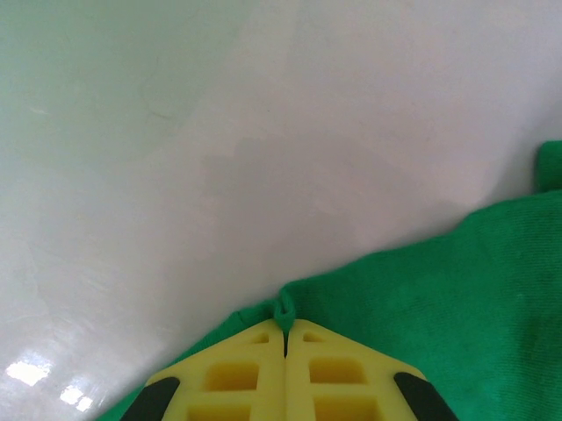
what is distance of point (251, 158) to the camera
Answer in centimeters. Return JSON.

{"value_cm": 9}

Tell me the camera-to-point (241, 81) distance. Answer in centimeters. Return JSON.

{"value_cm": 9}

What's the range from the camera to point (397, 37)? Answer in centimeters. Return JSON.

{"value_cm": 9}

